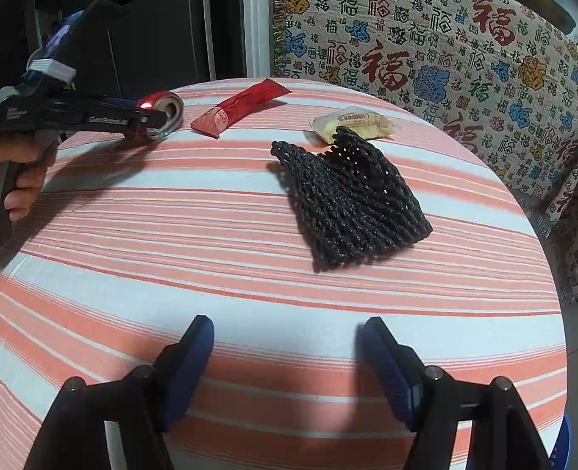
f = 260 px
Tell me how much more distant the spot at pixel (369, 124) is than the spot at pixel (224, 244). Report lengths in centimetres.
8.5
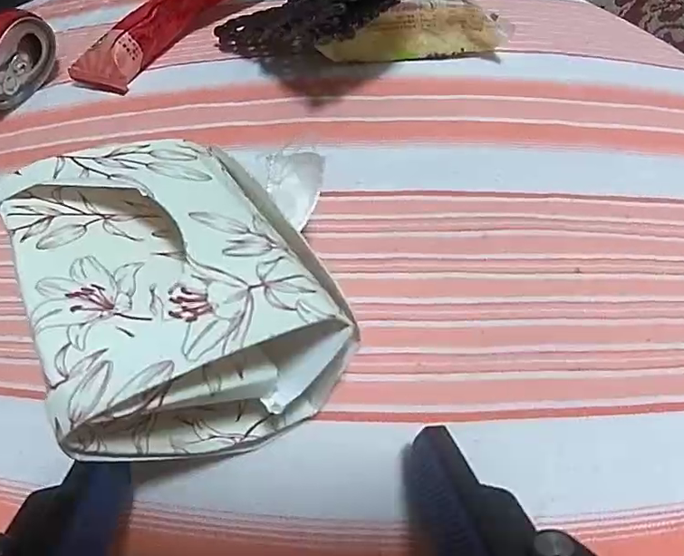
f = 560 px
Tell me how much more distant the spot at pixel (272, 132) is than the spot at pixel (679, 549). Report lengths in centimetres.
11.3
